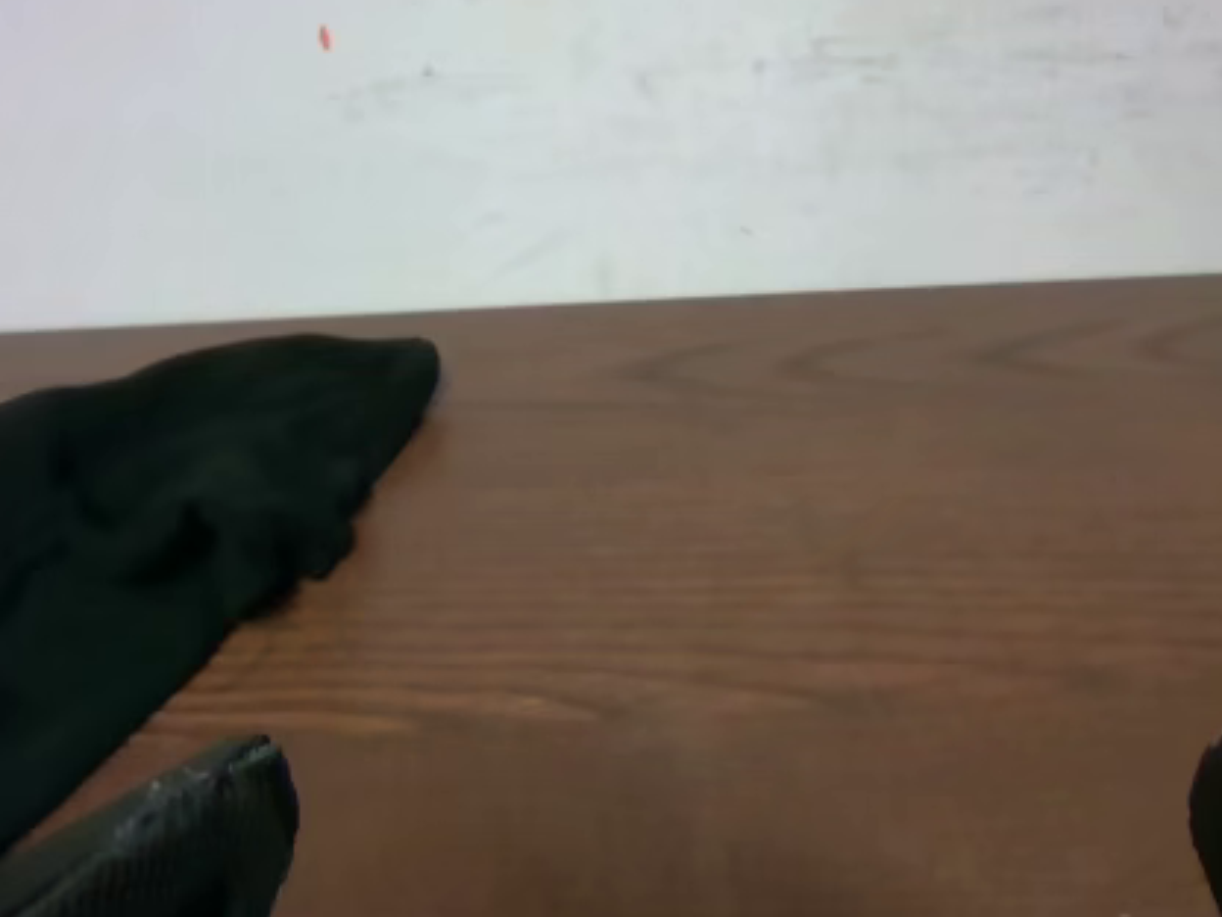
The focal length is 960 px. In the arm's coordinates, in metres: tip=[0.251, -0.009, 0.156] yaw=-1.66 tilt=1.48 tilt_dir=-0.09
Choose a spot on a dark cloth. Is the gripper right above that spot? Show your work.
Dark cloth: at (98, 518)
Where the gripper would land: below the image
Error right in the image ≈ -0.261 m
Error up in the image ≈ 0.243 m
Image right, in the arm's axes = (cos(yaw), sin(yaw)) = (cos(-1.66), sin(-1.66)) = (-0.089, -0.996)
Image up, in the arm's axes = (-sin(yaw), cos(yaw)) = (0.996, -0.089)
Move = error right × image right + error up × image up = -0.261 × (-0.089, -0.996) + 0.243 × (0.996, -0.089) = (0.265, 0.238) m
Goal = tip + move = (0.251, -0.009) + (0.265, 0.238) = (0.516, 0.229) m
Length of the move = √(0.265² + 0.238²) = 0.356 m
Lined up (within 0.02 m)? 0.356 ≥ 0.02, so no
